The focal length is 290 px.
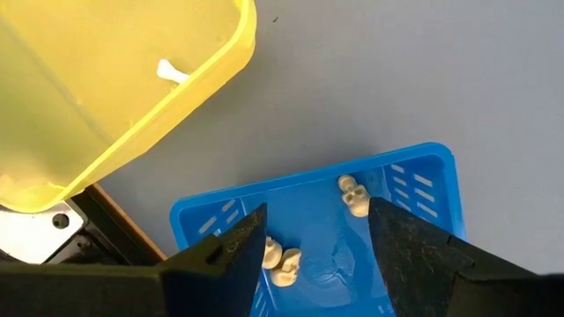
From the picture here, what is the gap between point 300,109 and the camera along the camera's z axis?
0.533 feet

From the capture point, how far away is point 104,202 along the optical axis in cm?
17.7

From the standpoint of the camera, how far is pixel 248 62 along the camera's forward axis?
0.16m

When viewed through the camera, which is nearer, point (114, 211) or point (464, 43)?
point (464, 43)

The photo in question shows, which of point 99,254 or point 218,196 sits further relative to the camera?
point 99,254

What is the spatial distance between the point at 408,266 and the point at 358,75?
11.0cm

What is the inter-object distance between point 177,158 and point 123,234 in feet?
0.19

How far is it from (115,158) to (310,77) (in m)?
0.10

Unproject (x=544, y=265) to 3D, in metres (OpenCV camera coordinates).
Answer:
(0.158, 0.063, 0.173)

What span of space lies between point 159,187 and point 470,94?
18.9 cm

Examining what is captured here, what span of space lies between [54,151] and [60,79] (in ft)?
0.15

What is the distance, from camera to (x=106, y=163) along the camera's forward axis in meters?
0.11

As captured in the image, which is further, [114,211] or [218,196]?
[114,211]

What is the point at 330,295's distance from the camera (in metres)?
0.18

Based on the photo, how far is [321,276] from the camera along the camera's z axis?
6.95 inches

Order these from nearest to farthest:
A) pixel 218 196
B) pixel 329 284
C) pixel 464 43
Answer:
pixel 218 196
pixel 464 43
pixel 329 284

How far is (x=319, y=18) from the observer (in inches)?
5.92

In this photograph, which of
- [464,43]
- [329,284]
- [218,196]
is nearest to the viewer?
[218,196]

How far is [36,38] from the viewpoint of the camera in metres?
0.16

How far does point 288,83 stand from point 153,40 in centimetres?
7.8

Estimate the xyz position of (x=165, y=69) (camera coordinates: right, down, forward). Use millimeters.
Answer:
(-66, -51, 157)

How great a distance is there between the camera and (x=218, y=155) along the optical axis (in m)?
0.17

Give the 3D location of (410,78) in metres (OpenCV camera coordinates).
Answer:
(0.068, -0.045, 0.154)
